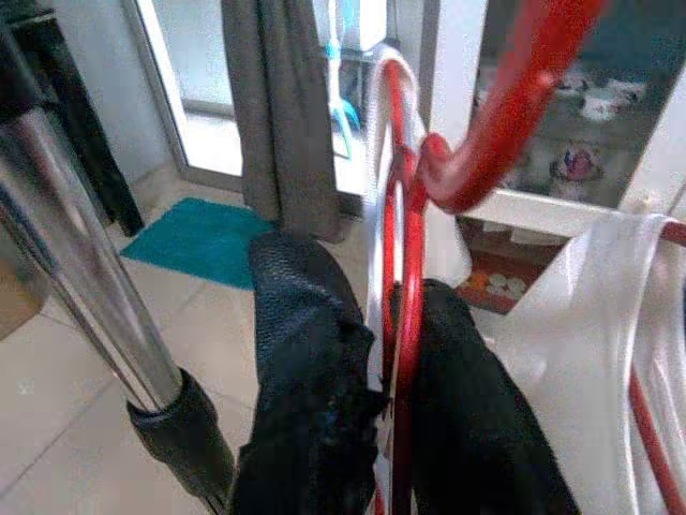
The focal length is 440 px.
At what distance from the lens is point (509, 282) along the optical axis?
86.5cm

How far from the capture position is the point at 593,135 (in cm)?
64.6

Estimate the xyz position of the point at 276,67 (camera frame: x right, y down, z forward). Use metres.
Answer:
(-0.143, -0.401, 0.937)

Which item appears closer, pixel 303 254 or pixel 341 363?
pixel 341 363

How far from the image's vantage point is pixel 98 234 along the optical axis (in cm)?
13.3

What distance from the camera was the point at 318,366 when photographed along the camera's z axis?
0.213ft

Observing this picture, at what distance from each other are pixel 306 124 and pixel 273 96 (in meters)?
0.096

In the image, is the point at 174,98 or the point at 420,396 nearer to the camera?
the point at 420,396

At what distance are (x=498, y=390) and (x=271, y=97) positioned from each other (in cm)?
101.7

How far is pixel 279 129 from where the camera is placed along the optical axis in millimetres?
1021

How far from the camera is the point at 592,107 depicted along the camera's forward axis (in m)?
0.632

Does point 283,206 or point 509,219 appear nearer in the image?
point 509,219

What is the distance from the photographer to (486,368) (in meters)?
0.062

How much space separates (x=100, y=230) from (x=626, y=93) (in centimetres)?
69.3

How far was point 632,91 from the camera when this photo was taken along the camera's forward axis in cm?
58.7

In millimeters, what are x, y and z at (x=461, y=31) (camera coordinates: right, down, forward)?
(159, -292, 570)

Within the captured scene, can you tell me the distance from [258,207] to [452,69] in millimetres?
692

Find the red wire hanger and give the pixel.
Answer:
[405,311]
